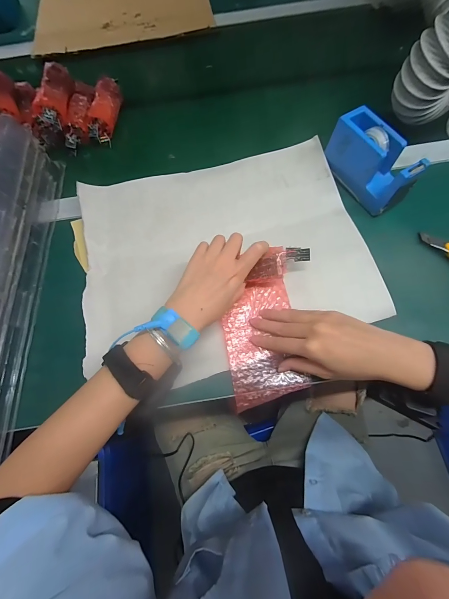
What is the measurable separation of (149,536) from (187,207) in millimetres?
1025

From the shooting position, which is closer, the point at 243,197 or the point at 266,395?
the point at 266,395

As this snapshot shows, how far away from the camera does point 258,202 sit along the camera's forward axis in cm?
42.7

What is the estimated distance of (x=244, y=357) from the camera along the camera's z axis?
1.106ft

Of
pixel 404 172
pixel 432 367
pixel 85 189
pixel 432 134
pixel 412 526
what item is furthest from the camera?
pixel 432 134

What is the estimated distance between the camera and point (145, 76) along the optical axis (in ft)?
1.836

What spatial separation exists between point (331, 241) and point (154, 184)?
282 millimetres

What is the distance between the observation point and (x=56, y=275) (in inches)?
16.51

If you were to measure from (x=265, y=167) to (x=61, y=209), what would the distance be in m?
0.339

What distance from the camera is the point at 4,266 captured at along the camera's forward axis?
1.137 ft

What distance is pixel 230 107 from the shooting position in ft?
1.795

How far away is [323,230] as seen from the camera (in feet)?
1.307

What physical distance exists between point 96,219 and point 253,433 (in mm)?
542

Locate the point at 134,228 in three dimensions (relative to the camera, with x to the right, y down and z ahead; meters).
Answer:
(-0.137, -0.107, 0.411)

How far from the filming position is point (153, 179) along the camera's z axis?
0.427 metres

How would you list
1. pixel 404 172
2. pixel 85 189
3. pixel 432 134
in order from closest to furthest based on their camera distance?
pixel 404 172
pixel 85 189
pixel 432 134

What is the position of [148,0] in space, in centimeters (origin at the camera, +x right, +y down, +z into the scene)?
(-17.3, -68.5, 62.2)

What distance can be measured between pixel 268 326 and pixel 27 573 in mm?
287

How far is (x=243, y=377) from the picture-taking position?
1.085ft

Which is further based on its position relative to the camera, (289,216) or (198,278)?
(289,216)

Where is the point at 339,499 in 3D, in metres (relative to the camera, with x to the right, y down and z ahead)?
(0.167, 0.290, 0.394)

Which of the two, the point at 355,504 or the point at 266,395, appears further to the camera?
the point at 355,504

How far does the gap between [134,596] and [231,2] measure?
974 mm
